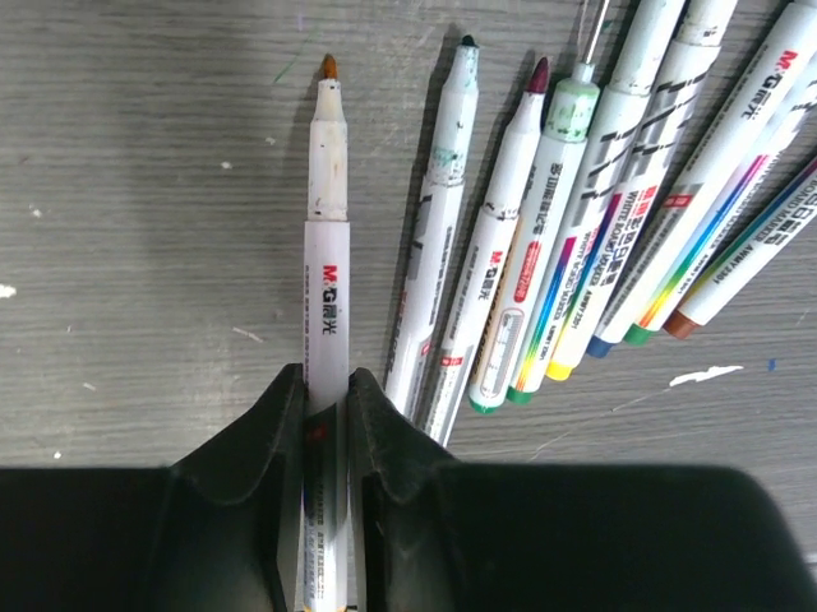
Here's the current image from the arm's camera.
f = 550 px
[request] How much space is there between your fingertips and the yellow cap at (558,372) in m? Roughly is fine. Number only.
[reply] 0.08
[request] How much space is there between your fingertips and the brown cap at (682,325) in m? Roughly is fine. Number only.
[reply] 0.11
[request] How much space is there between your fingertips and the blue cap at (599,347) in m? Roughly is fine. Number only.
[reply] 0.09
